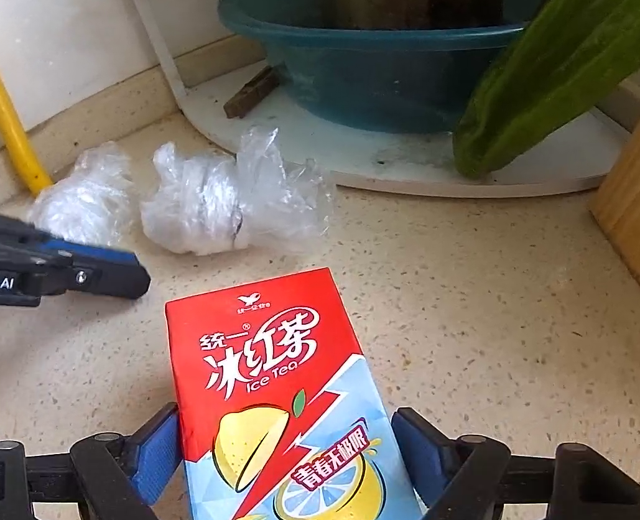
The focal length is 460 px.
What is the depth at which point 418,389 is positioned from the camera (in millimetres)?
179

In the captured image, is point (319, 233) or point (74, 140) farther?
point (74, 140)

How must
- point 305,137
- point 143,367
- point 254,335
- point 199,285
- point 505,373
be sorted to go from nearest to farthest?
point 254,335 < point 505,373 < point 143,367 < point 199,285 < point 305,137

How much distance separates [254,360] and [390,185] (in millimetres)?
144

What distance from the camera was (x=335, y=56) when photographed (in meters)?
0.217

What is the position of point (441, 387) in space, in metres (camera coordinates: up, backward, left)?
(-0.050, -0.178, -0.049)

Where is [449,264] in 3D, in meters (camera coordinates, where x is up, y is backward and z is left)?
(-0.001, -0.217, -0.062)

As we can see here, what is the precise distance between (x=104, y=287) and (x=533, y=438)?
0.196 meters

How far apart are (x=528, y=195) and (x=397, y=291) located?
94 millimetres

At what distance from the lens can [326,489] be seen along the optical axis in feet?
0.357

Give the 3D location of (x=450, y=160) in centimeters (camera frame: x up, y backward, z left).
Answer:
(5.6, -24.5, -7.1)

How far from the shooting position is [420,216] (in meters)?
0.239

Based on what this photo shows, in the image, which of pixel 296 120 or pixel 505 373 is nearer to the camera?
pixel 505 373

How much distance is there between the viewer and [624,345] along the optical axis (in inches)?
6.84

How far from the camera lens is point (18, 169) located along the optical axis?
294mm

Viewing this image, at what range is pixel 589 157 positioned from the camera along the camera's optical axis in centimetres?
23.4

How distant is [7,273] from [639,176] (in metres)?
0.267

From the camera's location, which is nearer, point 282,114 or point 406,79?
point 406,79

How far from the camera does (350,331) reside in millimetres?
140

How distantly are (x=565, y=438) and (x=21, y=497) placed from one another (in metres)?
0.179

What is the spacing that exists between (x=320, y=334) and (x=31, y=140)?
312mm

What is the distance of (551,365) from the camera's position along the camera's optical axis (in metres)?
0.175

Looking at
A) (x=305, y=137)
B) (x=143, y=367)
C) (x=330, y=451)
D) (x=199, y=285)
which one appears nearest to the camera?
(x=330, y=451)
